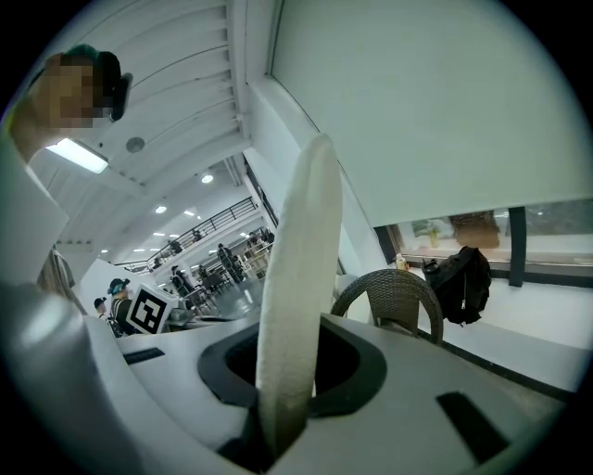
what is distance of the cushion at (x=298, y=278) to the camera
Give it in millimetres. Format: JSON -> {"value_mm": 77}
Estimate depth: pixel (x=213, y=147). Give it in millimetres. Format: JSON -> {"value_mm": 1841}
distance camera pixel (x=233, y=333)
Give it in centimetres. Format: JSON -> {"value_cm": 6.7}
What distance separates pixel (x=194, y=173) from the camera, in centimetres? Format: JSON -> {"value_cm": 185.5}
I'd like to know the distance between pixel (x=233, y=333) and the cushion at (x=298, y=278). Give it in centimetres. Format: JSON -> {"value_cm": 4.9}
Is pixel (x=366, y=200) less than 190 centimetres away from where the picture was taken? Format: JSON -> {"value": true}
